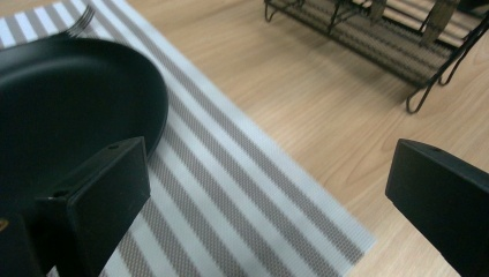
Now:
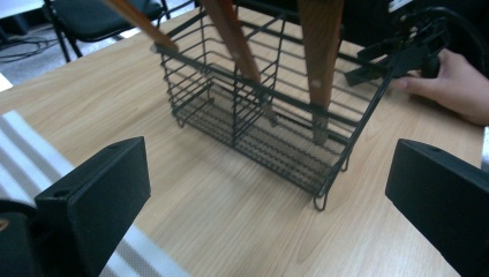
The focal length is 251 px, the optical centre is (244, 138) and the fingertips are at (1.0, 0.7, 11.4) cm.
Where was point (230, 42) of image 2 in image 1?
out of view
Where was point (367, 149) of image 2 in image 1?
[474, 72]
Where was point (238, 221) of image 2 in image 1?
[321, 105]
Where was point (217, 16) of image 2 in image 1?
out of view
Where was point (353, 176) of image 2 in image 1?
[453, 92]
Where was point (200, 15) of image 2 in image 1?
out of view
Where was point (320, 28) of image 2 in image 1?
out of view
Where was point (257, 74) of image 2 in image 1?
out of view
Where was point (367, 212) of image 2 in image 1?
[466, 126]
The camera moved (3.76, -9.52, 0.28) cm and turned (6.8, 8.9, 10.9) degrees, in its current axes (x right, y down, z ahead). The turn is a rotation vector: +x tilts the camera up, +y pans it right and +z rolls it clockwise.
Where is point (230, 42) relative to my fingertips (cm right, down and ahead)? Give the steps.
Same point in image 1: out of view, so can't triangulate
Estimated depth ≈ 15.3 cm
Right of the camera = (x − centre x) × depth / focal length = (230 − 244) × 15.3 / 251 = -0.9 cm
Down from the camera = (y − centre y) × depth / focal length = (42 − 138) × 15.3 / 251 = -5.9 cm
Offset = (right, down, depth) − fingertips = (-0.9, -5.9, 15.3) − (1.0, 0.7, 11.4) = (-1.9, -6.6, 3.9) cm
Between the fingers? no
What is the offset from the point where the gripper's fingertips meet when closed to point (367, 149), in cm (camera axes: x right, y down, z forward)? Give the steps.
Same point in image 1: (474, 72)
Lens distortion: small
Without the rotation = (474, 72) rotated by (-6.8, -8.9, -10.9) degrees = (395, 76)
Shift in y = 76 − 149 = -73 px
Pixels from centre = 76 − 138 = -62 px
Depth = (focal length × move down − pixels from centre × move ahead) / shift = (251 × (-9.52) − (-62) × 0.28) / (-73) = (-2389.52 − (-17.36)) / (-73) = -2372.16 / (-73) = 32.5 cm
Right of the camera = (x − centre x) × depth / focal length = (367 − 244) × 32.5 / 251 = 15.9 cm
Down from the camera = (y − centre y) × depth / focal length = (149 − 138) × 32.5 / 251 = 1.4 cm
Offset = (right, down, depth) − fingertips = (15.9, 1.4, 32.5) − (1.0, 0.7, 11.4) = (14.9, 0.7, 21.1) cm
Between the fingers? no
